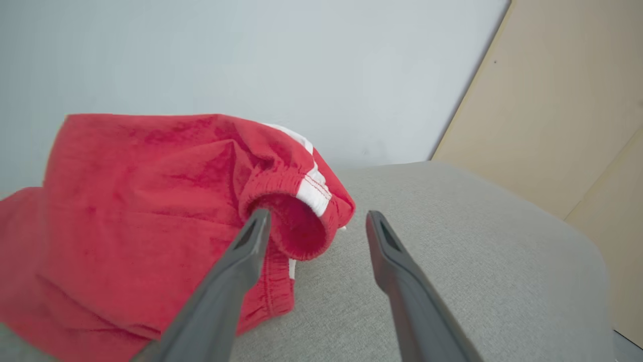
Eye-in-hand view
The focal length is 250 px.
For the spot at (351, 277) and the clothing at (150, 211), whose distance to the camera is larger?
The spot at (351, 277)
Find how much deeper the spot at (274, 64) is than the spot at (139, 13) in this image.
16.2 centimeters
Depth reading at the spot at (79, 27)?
33.2 centimeters
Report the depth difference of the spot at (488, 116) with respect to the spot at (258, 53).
27.8 centimeters
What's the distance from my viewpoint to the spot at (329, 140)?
73.6 centimeters
